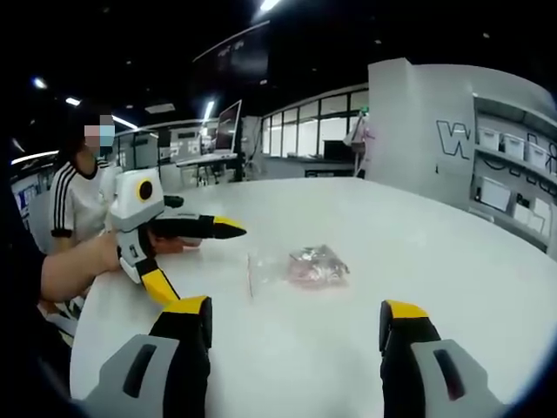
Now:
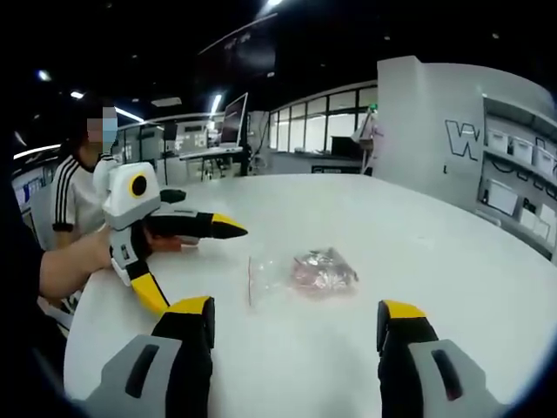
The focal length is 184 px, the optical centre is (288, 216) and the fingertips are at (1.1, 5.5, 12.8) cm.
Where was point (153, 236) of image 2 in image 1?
[156, 238]
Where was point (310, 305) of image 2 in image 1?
[306, 298]
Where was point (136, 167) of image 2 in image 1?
[141, 173]
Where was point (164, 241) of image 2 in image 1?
[166, 243]
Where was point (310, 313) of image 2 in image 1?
[306, 303]
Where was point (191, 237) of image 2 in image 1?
[193, 238]
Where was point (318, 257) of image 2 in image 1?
[312, 253]
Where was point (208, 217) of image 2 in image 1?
[210, 219]
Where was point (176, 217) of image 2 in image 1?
[179, 219]
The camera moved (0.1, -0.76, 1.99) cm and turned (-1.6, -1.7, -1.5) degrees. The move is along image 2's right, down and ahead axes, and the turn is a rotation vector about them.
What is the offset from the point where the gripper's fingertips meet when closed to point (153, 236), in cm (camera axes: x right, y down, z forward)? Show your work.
In image 1: (156, 238)
Lens distortion: too large to triangulate
Estimated depth ≈ 21.1 cm
Right of the camera ≈ -19.4 cm
Down from the camera ≈ 2.8 cm
From the fingertips = (right, down, depth) - fingertips = (-19.4, 2.8, 21.1) - (1.1, 5.5, 12.8) = (-20.5, -2.7, 8.3) cm
Would closing now pinch that exact spot? no
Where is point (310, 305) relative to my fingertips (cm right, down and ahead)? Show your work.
In image 1: (306, 298)
Lens distortion: too large to triangulate
Estimated depth ≈ 17.8 cm
Right of the camera ≈ 2.3 cm
Down from the camera ≈ 9.4 cm
From the fingertips = (right, down, depth) - fingertips = (2.3, 9.4, 17.8) - (1.1, 5.5, 12.8) = (1.2, 3.9, 5.0) cm
Would closing now pinch that exact spot? no
